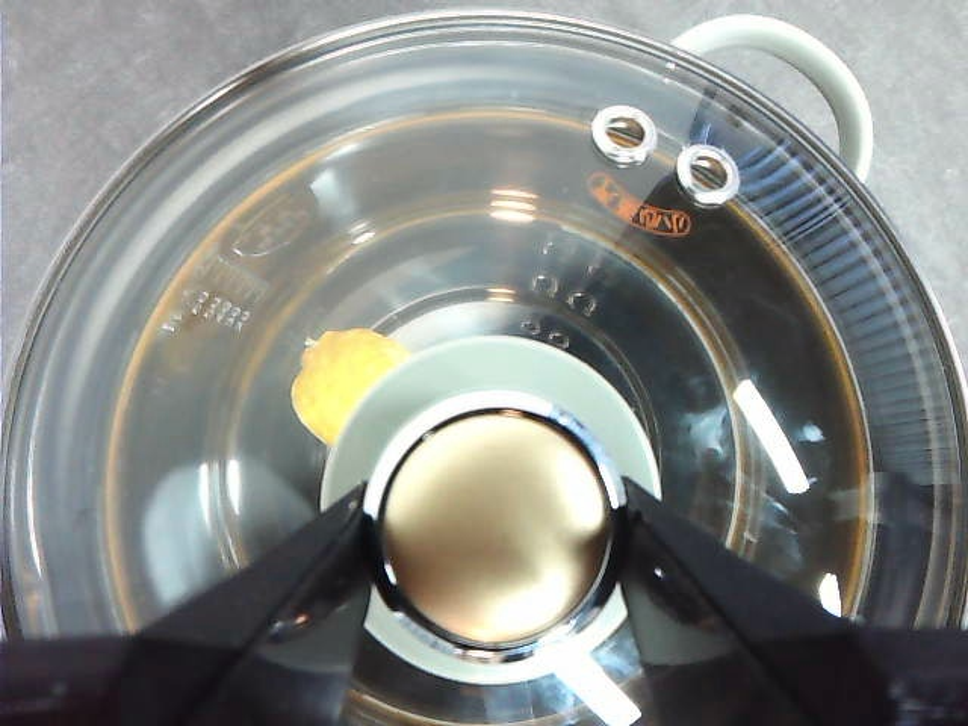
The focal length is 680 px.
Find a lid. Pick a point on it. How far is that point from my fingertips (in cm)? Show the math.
Where the fingertips would meet: pixel (494, 502), depth ≈ 13.3 cm
Lid: pixel (747, 374), depth ≈ 20.8 cm
Ahead = object depth - fingertip depth = 20.8 - 13.3 = 7.5 cm
Right of the fingertips ≈ 7.6 cm
Down from the fingertips ≈ -2.4 cm
Straight-line distance = sqrt(ahead^2 + right^2 + down^2) = sqrt(7.5^2 + 7.6^2 + (-2.4)^2) = 10.9 cm
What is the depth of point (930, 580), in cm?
17.5
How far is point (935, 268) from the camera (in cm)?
32.0
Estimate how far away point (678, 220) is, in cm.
19.9
